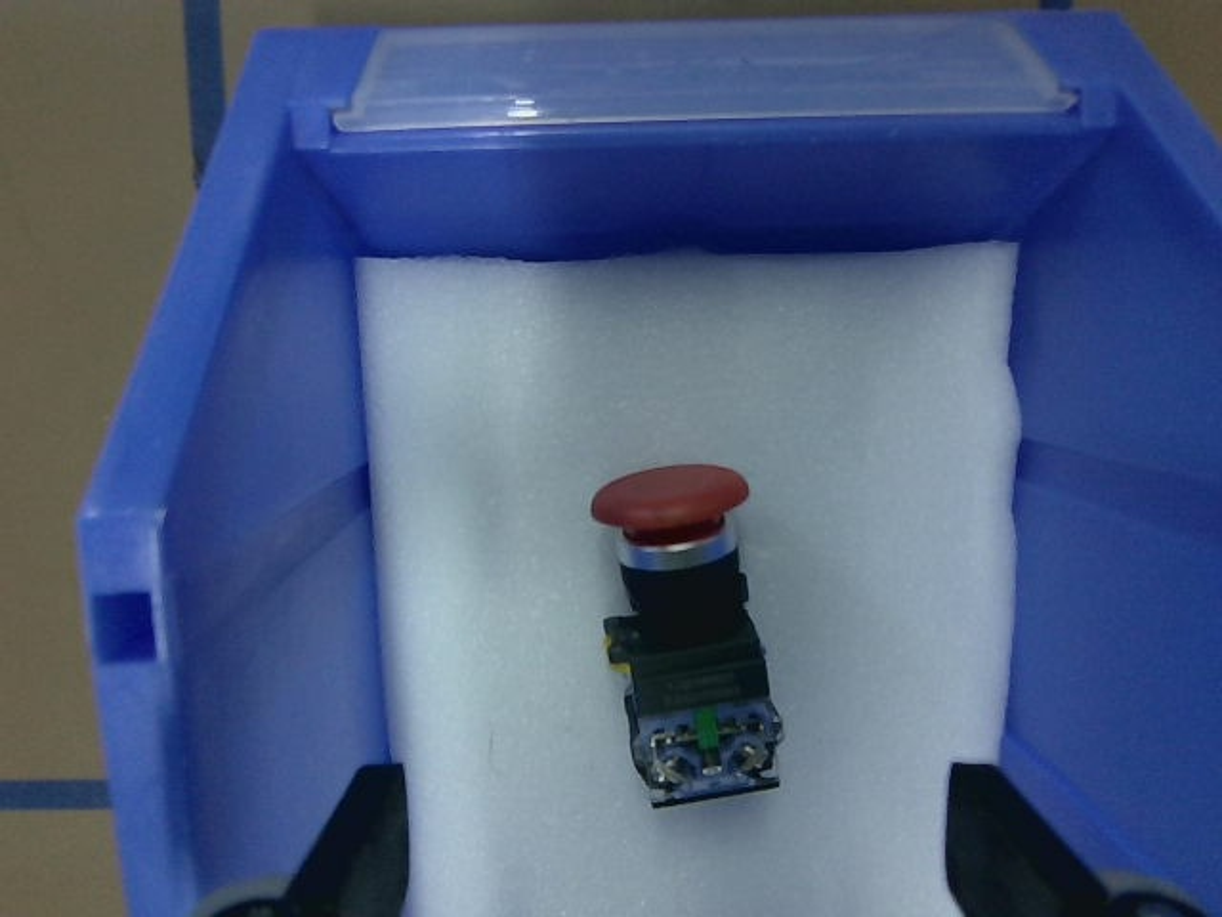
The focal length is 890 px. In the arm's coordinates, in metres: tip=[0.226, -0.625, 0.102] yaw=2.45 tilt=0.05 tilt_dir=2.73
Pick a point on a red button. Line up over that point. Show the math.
Red button: pixel (678, 631)
Where the gripper would land: (659, 683)
Gap right in the picture ≈ 0.005 m
Gap up in the picture ≈ 0.012 m
Picture right, in the arm's axes = (cos(yaw), sin(yaw)) = (cos(2.45), sin(2.45)) = (-0.770, 0.638)
Picture up, in the arm's axes = (-sin(yaw), cos(yaw)) = (-0.638, -0.770)
Move = gap right × picture right + gap up × picture up = 0.005 × (-0.770, 0.638) + 0.012 × (-0.638, -0.770) = (-0.012, -0.006) m
Goal = tip + move = (0.226, -0.625) + (-0.012, -0.006) = (0.214, -0.631) m
Length of the move = √((-0.012)² + (-0.006)²) = 0.013 m
Lined up to begin with (within 0.02 m)? 0.013 < 0.02, so yes
